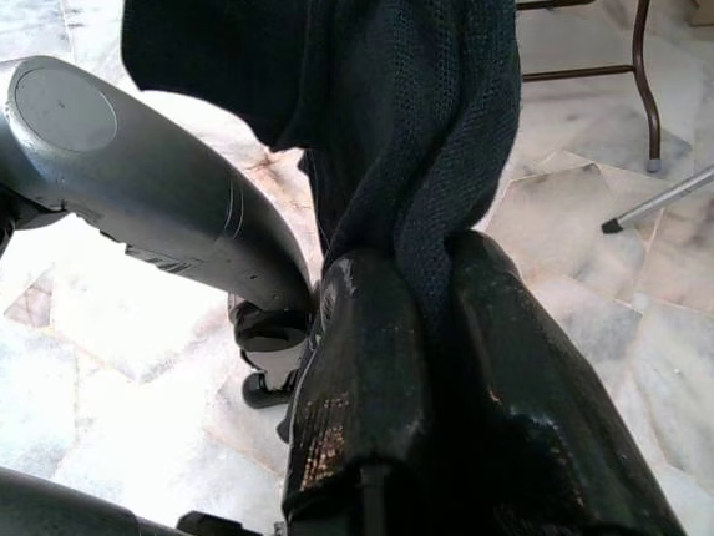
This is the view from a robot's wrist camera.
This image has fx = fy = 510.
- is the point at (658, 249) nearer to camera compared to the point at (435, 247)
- No
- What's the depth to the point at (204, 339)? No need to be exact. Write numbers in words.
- Eighty-nine centimetres
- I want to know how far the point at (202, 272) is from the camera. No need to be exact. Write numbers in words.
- Thirty-nine centimetres
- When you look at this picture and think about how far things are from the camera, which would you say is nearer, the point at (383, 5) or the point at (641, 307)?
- The point at (383, 5)
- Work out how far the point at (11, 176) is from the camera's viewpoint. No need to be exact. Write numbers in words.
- Twenty-seven centimetres
